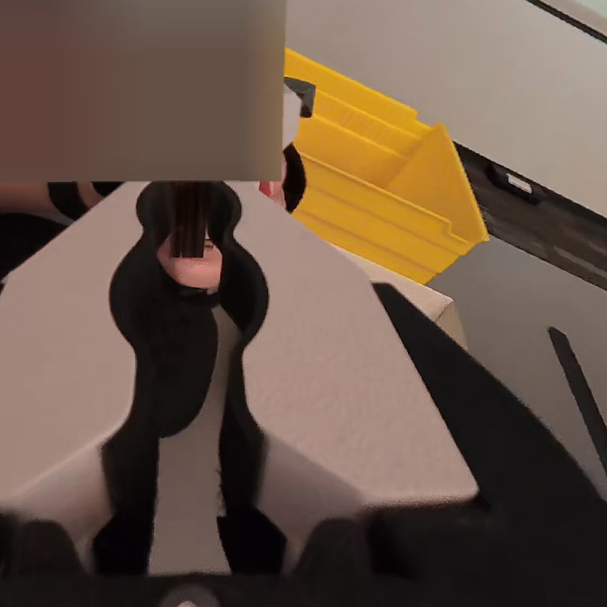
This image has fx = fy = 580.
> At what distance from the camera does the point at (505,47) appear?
276.4 cm
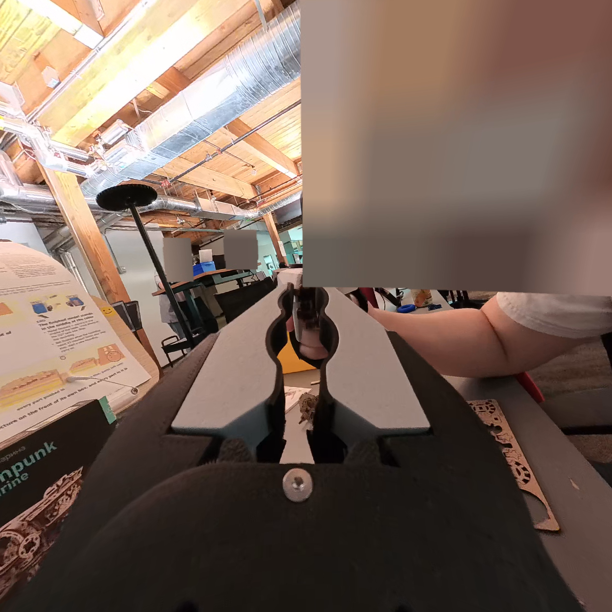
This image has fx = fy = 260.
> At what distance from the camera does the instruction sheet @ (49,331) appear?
42.0 cm
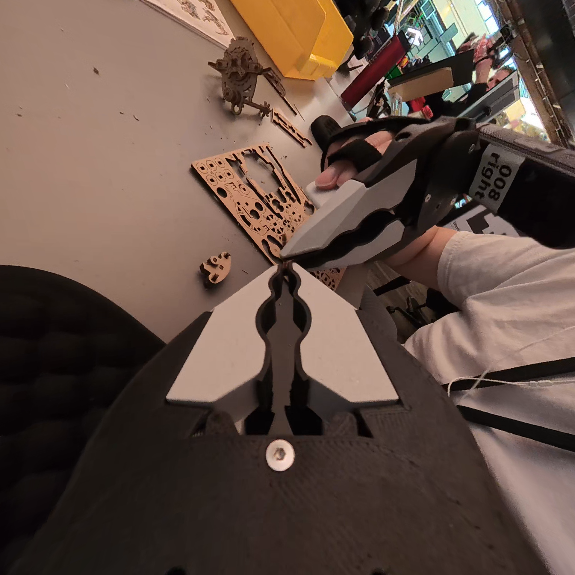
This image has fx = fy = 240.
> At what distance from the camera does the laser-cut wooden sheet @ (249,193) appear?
23.8 cm
